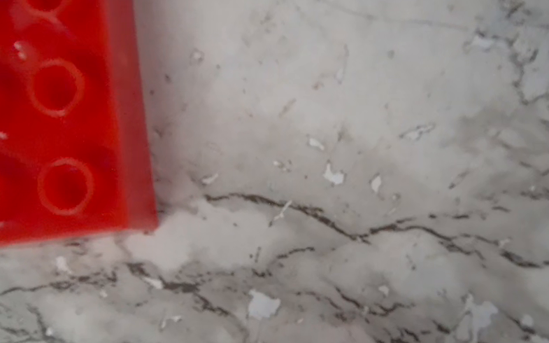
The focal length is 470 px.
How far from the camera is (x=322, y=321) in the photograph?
0.335 ft

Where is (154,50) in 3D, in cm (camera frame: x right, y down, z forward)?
(-2.6, -2.5, 11.1)

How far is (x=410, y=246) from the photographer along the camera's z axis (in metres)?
0.10

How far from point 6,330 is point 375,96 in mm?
95

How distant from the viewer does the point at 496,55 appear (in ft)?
0.35

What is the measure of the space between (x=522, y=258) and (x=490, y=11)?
2.10 inches

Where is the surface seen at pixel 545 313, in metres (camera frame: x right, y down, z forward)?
(0.062, 0.030, 0.100)

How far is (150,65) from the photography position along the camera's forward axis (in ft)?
0.36

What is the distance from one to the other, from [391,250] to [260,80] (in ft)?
0.15

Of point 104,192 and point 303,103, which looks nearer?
point 104,192

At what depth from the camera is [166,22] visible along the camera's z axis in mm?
112

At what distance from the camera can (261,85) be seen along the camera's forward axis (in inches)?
4.30

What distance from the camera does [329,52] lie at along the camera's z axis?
10.9 centimetres

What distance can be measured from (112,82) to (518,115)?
8.7 centimetres

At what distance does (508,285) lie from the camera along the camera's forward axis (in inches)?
3.99

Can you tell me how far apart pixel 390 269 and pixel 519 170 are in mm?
37

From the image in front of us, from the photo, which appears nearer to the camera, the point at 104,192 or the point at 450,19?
the point at 104,192

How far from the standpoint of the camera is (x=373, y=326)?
10.1cm

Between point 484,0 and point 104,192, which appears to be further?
point 484,0

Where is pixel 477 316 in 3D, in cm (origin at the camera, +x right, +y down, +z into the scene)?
(4.6, 3.1, 10.1)
